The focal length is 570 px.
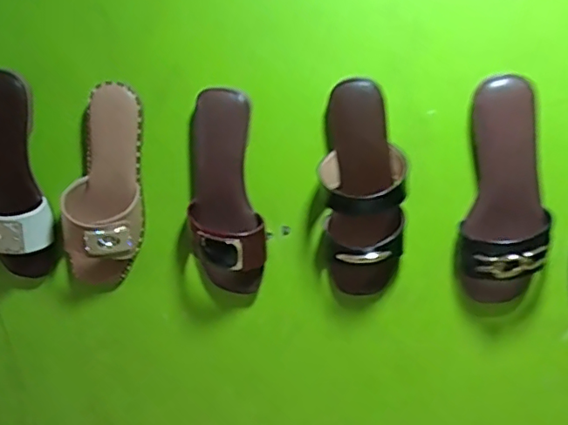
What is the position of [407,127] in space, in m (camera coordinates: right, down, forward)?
(0.129, -0.089, 0.598)

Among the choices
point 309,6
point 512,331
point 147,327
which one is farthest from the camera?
point 147,327

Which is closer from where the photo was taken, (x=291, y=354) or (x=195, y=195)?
(x=195, y=195)

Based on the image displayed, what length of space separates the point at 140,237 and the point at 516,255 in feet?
1.357

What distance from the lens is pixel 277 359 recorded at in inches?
28.49

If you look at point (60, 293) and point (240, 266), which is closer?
point (240, 266)

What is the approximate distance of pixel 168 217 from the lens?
0.679 metres

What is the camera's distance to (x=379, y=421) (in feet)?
2.444

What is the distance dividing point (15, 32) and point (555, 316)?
61.3 centimetres

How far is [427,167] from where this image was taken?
2.020 feet

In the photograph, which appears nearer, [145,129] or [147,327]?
[145,129]

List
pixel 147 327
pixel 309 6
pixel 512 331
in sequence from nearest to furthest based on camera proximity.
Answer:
1. pixel 309 6
2. pixel 512 331
3. pixel 147 327

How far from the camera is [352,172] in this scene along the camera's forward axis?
60.6cm

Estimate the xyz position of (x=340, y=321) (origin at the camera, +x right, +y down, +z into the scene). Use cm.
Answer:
(6.9, 13.3, 69.3)

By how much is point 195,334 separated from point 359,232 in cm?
26.4

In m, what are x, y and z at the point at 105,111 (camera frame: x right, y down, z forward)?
(-0.185, -0.105, 0.594)

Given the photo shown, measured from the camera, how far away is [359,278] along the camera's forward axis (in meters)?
0.654

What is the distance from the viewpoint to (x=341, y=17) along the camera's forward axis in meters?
0.578

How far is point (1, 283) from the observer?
2.332 feet

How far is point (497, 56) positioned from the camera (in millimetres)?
578

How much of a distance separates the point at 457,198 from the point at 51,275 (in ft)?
1.611

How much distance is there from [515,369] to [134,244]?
0.478 metres

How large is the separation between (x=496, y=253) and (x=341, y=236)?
16.0 cm
